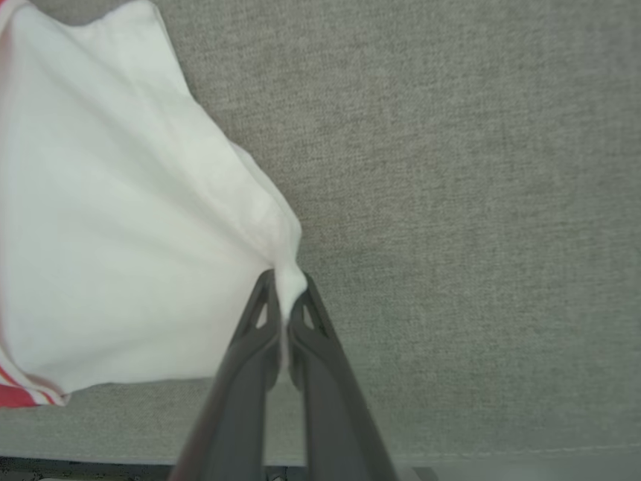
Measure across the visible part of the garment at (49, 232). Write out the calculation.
Real size ≈ 15.3 cm
Edges: (49, 19), (49, 403)
Apparent size = 403 − 19 = 384 px
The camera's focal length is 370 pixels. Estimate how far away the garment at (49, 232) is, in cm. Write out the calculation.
Distance = focal length × real size / apparent size = 370 × 15.3 / 384 = 14.7 cm
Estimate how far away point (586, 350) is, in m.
0.124
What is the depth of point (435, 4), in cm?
11.6
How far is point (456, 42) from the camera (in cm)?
11.6
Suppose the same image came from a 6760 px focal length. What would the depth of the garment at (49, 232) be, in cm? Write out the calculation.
Distance = focal length × real size / apparent size = 6760 × 15.3 / 384 = 269.3 cm
